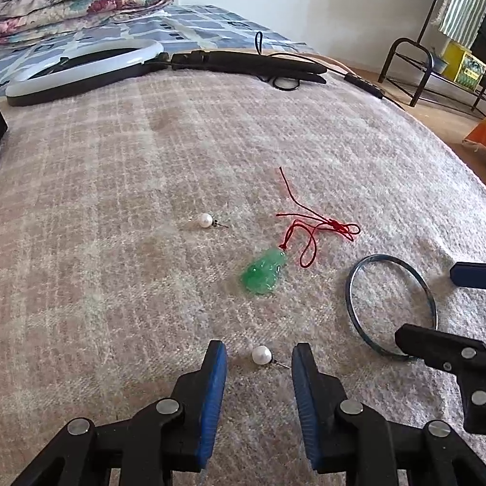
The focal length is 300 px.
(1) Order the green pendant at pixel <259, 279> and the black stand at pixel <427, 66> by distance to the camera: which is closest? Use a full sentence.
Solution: Of the black stand at pixel <427, 66> and the green pendant at pixel <259, 279>, the one nearer the lens is the green pendant.
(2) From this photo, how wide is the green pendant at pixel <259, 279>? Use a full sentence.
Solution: Measured across, the green pendant at pixel <259, 279> comes to 0.016 meters.
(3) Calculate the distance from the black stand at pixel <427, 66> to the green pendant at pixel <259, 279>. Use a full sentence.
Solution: Measured point to point, the black stand at pixel <427, 66> and the green pendant at pixel <259, 279> are 1.844 meters apart.
